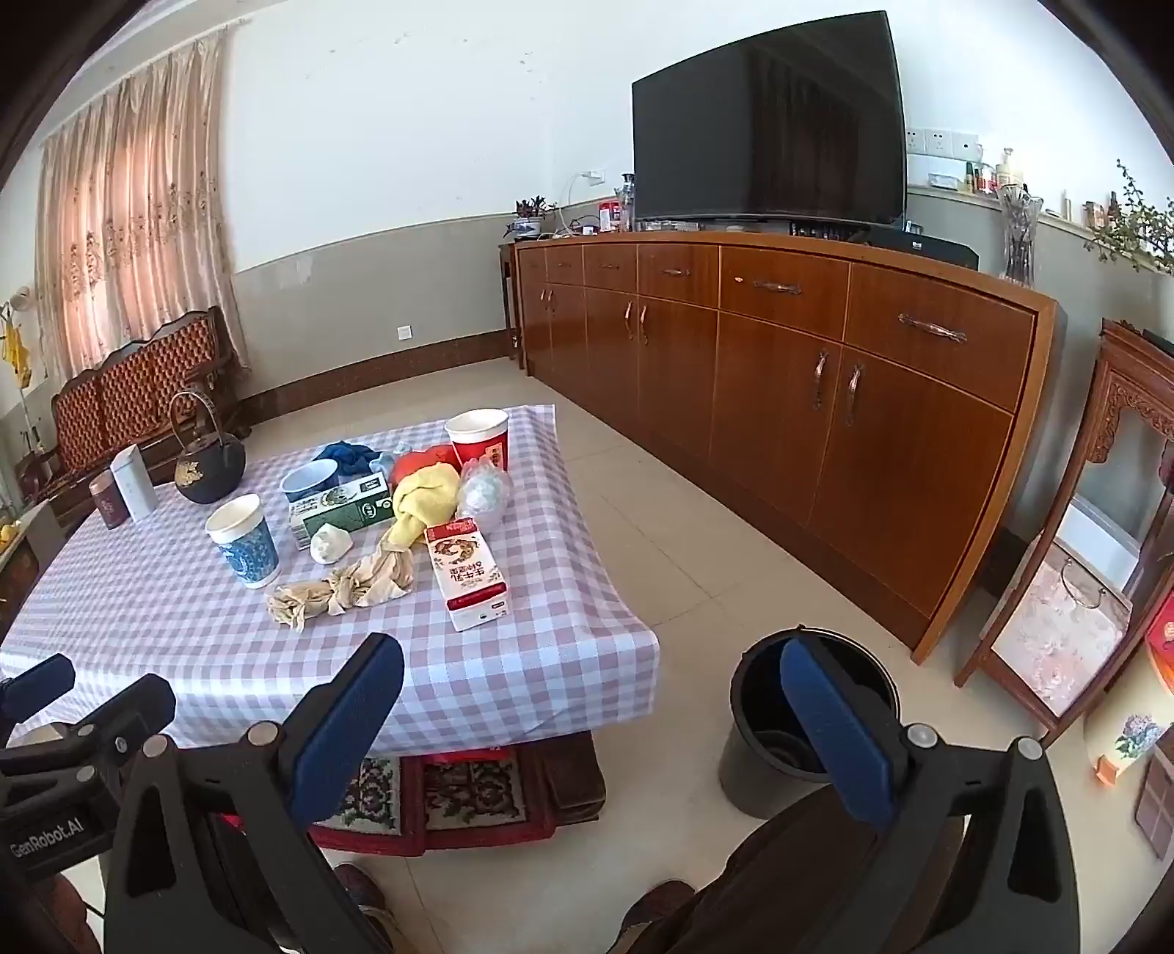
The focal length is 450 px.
Does the white box at pixel (475, 591) surpass 2 cm in width? Return a boolean.
Answer: True
Which is closest to the camera between the white box at pixel (475, 591) and the dark bin at pixel (768, 766)?
Answer: The white box.
